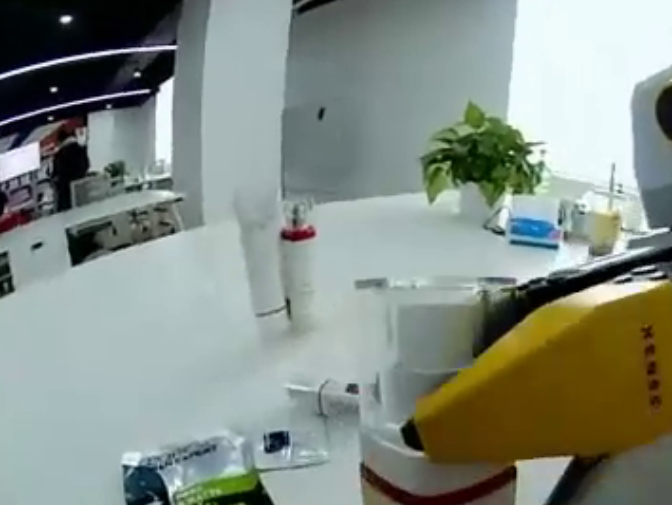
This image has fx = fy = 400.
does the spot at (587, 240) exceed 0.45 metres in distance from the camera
yes
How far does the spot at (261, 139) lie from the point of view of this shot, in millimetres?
2993 millimetres.
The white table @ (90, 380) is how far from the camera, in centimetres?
It's 40.9 centimetres away.
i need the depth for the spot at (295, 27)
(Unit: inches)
It's roughly 145.0 inches from the lens.
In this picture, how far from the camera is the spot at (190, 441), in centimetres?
The camera is 30.9 centimetres from the spot at (190, 441).
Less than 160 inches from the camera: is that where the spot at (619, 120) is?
yes
